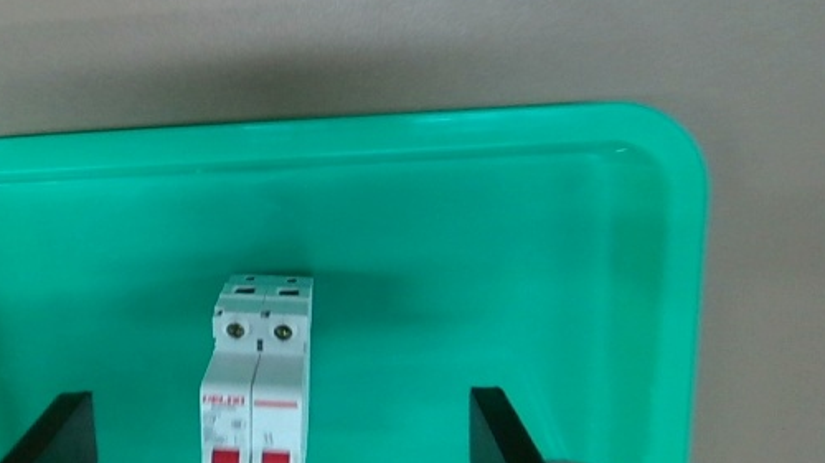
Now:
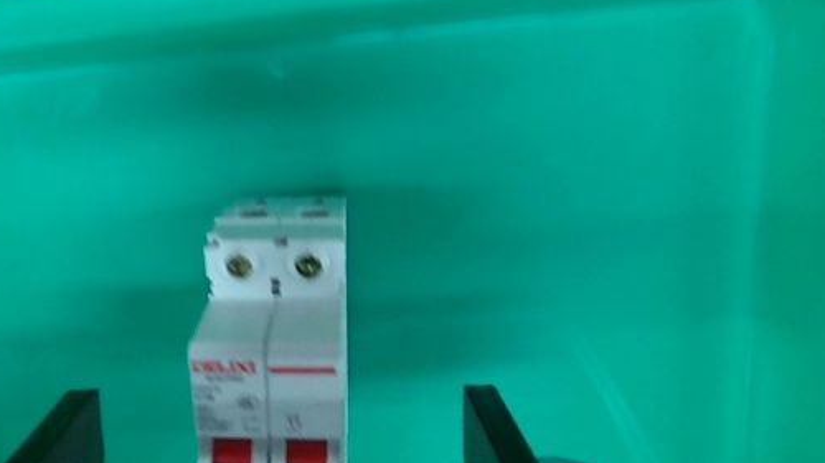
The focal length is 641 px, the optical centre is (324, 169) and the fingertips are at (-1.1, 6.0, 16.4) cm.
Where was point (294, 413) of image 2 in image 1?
[269, 433]
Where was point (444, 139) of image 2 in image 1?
[385, 240]
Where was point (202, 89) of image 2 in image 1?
[213, 198]
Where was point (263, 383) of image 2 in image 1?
[249, 411]
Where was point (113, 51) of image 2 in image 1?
[148, 171]
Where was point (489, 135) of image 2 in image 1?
[417, 239]
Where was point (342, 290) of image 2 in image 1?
[306, 349]
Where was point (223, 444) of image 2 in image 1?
[220, 453]
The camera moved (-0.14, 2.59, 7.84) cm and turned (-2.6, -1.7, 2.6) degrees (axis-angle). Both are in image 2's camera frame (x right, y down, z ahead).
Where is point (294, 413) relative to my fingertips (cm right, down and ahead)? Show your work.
In image 1: (269, 433)
Lens distortion: small, but the point shifts too little to triangulate reliably
Depth by eye ≈ 14.9 cm
Right of the camera = (x - centre x) * depth / focal length = (294 - 324) * 14.9 / 641 = -0.7 cm
Down from the camera = (y - centre y) * depth / focal length = (413 - 169) * 14.9 / 641 = 5.7 cm
Offset = (right, down, depth) - fingertips = (-0.7, 5.7, 14.9) - (-1.1, 6.0, 16.4) = (0.4, -0.3, -1.5) cm
Between the fingers? yes
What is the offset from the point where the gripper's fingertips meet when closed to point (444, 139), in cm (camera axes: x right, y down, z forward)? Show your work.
In image 1: (385, 240)
Lens distortion: small
Corrected for the turn = (385, 240) rotated by (2.6, 1.7, -2.6) degrees = (406, 208)
Shift in y = 208 - 139 = 69 px
Pixels from centre = 208 - 169 = 39 px
Depth = (focal length * move down - pixels from centre * move ahead) / shift = (641 * 2.59 - 39 * 7.84) / 69 = (1660.19 - 305.76) / 69 = 1354.43 / 69 = 19.6 cm
Right of the camera = (x - centre x) * depth / focal length = (444 - 324) * 19.6 / 641 = 3.7 cm
Down from the camera = (y - centre y) * depth / focal length = (139 - 169) * 19.6 / 641 = -0.9 cm
Offset = (right, down, depth) - fingertips = (3.7, -0.9, 19.6) - (-1.1, 6.0, 16.4) = (4.8, -6.9, 3.2) cm
Between the fingers? no
